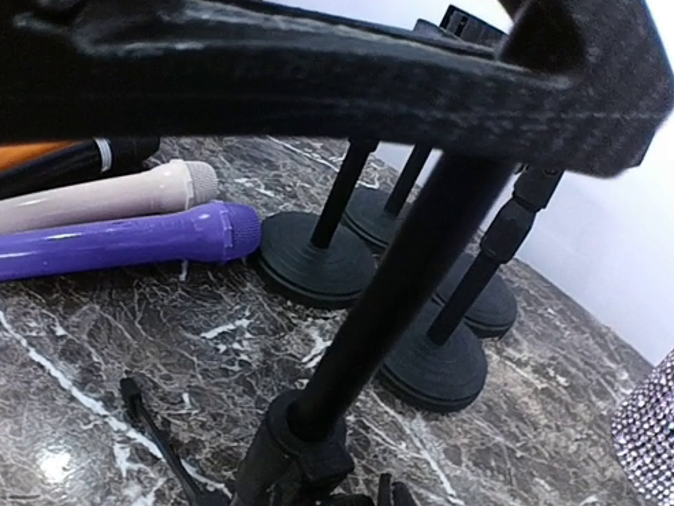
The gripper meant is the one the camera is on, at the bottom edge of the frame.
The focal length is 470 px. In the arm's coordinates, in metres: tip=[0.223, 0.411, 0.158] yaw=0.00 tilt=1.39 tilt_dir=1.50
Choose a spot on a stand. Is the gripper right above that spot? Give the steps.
Stand: at (311, 260)
Spot straight below the gripper: (329, 502)
Gap right in the image ≈ 0.033 m (measured in the arm's xy plane; from this camera angle, the point appears left of the landing spot)
Gap up in the image ≈ 0.264 m
Image right, in the arm's axes = (cos(yaw), sin(yaw)) = (cos(0.00), sin(0.00)) = (1.000, 0.000)
Image up, in the arm's axes = (-sin(yaw), cos(yaw)) = (0.000, 1.000)
Move = gap right * image right + gap up * image up = 0.033 * (1.000, 0.000) + 0.264 * (0.000, 1.000) = (0.033, 0.264) m
Goal = tip + move = (0.223, 0.411) + (0.033, 0.264) = (0.256, 0.675) m
Length of the move = sqrt(0.033^2 + 0.264^2) = 0.266 m
Lined up (within 0.02 m)? 0.266 >= 0.02, so no
